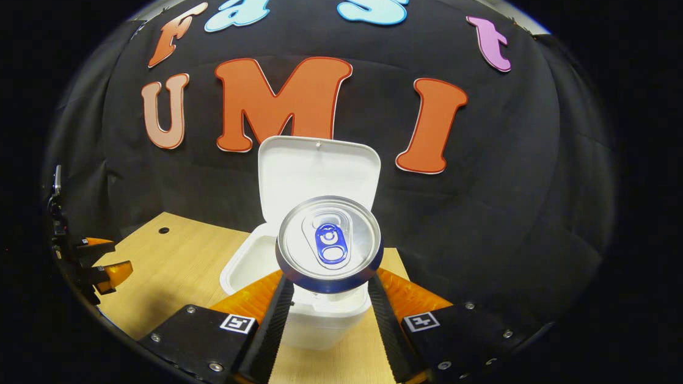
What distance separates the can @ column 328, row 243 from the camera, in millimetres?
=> 98 mm
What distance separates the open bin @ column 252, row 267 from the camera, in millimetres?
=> 267 mm
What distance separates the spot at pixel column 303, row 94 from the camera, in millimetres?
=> 389 mm
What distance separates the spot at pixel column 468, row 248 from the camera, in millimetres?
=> 537 mm
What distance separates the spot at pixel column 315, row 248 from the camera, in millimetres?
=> 96 mm
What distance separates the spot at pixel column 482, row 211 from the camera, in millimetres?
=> 498 mm
